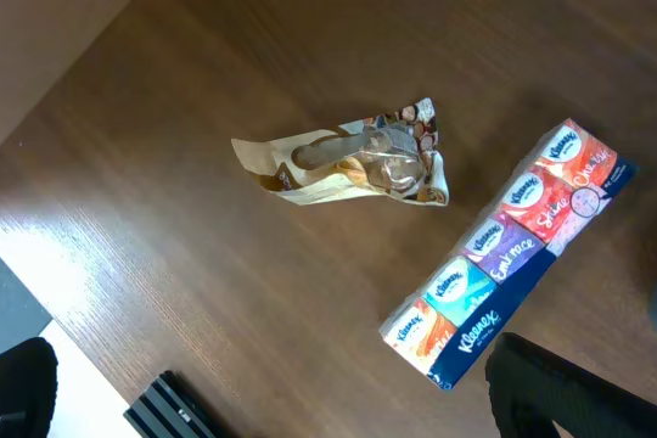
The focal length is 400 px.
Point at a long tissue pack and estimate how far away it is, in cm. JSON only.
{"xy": [509, 268], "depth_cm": 35.0}
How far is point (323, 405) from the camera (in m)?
0.417
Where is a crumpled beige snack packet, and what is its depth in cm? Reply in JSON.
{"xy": [357, 170], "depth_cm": 38.3}
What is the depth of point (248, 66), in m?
0.467
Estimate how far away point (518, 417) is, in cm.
8.3
